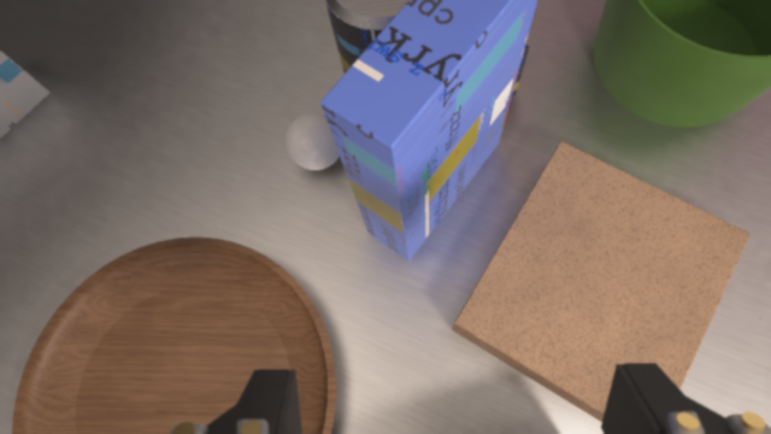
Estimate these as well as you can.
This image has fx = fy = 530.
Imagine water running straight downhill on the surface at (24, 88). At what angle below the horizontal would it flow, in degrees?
Approx. 90°.
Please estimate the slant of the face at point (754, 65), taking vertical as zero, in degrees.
Approx. 0°.
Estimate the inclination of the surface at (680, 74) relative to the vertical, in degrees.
Approx. 2°.
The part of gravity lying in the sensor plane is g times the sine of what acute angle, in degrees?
Approx. 20°.
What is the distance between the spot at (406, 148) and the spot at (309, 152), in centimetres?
Approx. 16 centimeters.
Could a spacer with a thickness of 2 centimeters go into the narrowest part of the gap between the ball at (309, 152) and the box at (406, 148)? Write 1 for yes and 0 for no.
1
